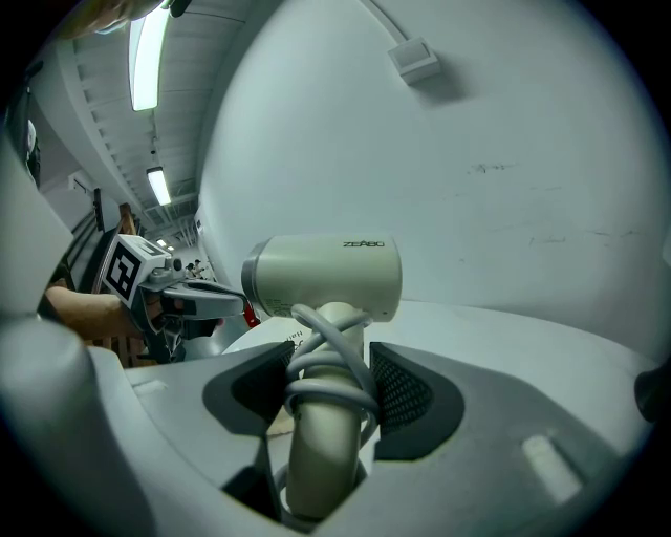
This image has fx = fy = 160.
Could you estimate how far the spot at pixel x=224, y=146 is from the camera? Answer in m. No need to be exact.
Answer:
0.85 metres.
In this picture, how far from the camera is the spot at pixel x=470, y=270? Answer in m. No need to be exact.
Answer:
0.29 metres.
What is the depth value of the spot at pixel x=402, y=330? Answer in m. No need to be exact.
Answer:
0.34 metres.
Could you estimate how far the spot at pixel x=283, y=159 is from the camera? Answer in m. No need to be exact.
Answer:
0.54 metres.
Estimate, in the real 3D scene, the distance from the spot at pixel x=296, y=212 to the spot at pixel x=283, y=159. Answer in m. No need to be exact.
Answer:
0.22 metres.
